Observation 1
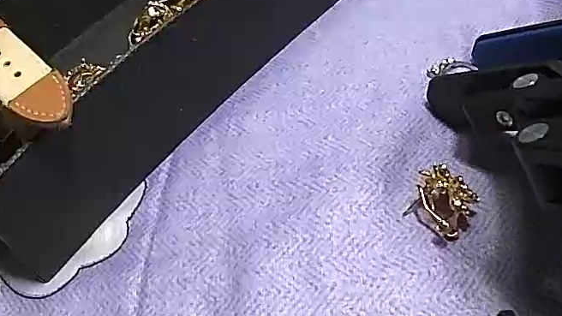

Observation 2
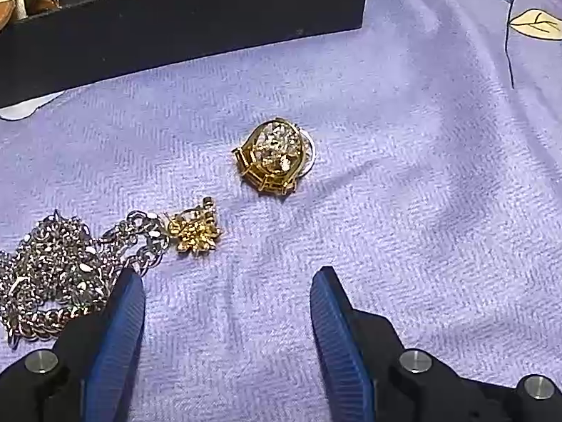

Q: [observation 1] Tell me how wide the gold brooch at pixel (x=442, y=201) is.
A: 0.019 m.
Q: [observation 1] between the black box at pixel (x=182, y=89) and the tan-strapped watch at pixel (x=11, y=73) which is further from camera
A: The black box.
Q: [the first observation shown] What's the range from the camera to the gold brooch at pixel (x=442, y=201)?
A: 0.144 m.
